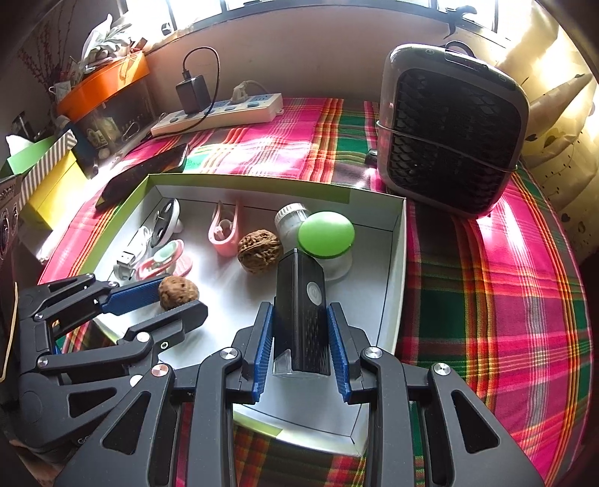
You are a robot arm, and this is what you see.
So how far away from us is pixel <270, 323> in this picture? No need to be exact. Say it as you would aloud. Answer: Four inches.
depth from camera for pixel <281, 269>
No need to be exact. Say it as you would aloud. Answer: Five inches.
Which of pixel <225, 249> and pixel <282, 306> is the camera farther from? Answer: Pixel <225, 249>.
